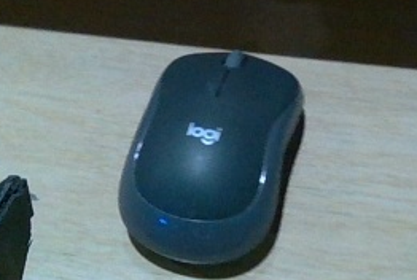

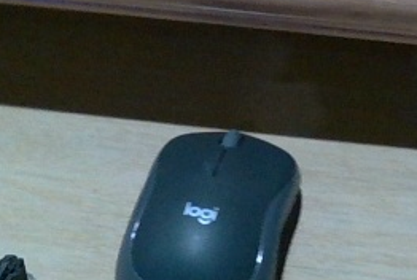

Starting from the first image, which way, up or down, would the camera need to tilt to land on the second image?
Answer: Up.
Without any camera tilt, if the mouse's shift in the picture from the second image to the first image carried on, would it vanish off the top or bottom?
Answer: Top.
